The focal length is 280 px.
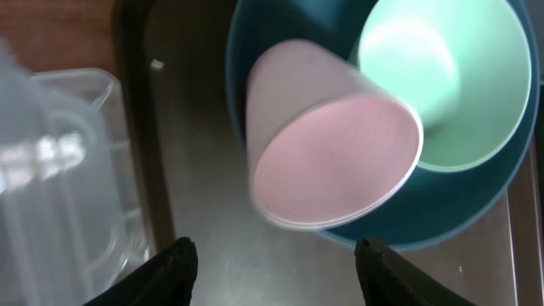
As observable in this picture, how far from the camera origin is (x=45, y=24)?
0.556 feet

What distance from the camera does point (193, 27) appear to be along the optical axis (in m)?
0.185

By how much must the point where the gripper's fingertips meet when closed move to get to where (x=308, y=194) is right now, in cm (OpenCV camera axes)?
(1.7, -1.5, 3.1)

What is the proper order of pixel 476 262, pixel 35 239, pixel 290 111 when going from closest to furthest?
pixel 290 111 → pixel 35 239 → pixel 476 262

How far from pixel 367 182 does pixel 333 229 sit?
0.140 ft

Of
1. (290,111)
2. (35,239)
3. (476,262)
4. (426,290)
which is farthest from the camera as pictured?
(476,262)

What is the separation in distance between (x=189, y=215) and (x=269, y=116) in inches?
4.48

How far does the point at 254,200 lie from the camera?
11.7 cm

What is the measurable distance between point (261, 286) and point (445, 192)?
0.147 m

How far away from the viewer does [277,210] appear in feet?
0.406

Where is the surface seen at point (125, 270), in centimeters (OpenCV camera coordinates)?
(-9.5, 7.5, 17.5)

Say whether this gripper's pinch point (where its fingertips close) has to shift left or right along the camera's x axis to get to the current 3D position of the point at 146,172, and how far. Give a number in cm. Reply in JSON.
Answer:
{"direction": "left", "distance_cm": 7.9}

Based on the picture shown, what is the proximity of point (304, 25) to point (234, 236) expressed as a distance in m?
0.158

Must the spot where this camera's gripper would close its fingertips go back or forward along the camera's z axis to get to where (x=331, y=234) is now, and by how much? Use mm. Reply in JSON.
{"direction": "forward", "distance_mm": 59}

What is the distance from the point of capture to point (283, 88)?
0.111 m

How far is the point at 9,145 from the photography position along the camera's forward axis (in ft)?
0.481

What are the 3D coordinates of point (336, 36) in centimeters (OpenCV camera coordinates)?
(4.5, -8.4, 20.0)

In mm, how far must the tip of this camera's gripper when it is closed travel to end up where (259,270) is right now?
116

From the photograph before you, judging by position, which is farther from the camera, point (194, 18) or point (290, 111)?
point (194, 18)

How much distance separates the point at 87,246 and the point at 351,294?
189 mm

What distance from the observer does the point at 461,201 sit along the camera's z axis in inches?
7.19

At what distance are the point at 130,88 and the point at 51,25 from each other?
2.52 inches

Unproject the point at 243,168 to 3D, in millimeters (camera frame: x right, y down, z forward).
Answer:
(-21, 11, 195)

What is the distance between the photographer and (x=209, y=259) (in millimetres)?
192

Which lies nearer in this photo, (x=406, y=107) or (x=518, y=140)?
(x=406, y=107)

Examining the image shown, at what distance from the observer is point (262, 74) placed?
0.134 m

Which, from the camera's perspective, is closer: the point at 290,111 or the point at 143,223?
the point at 290,111
